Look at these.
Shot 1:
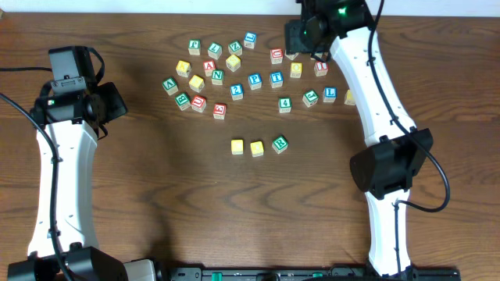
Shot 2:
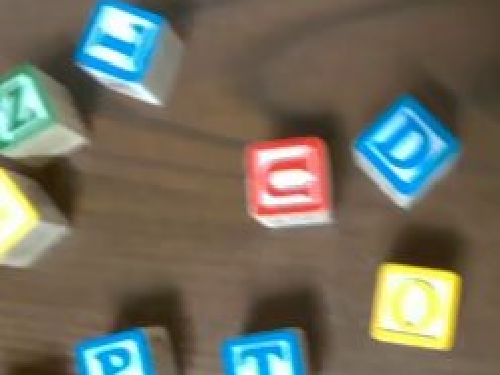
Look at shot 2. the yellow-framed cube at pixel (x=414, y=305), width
The width across the yellow-framed cube at pixel (x=414, y=305) works out to 3.2 centimetres.
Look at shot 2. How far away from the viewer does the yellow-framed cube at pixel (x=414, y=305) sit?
Looking through the camera, the yellow-framed cube at pixel (x=414, y=305) is about 25.3 centimetres away.
